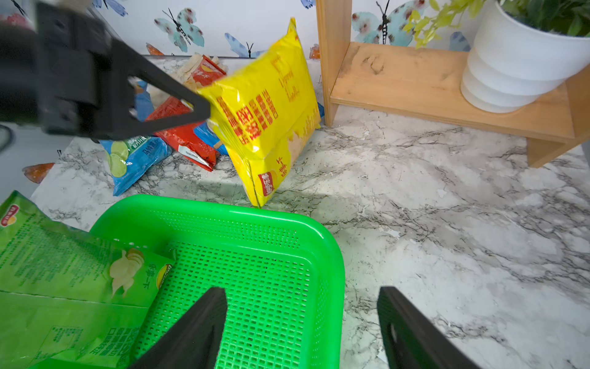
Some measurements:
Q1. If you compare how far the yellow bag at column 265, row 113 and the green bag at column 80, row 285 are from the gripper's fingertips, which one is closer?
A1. yellow bag

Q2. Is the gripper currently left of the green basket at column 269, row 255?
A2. No

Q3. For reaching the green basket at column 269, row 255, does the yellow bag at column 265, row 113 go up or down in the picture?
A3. down

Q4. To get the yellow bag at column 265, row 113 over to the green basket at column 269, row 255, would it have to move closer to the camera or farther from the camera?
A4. farther

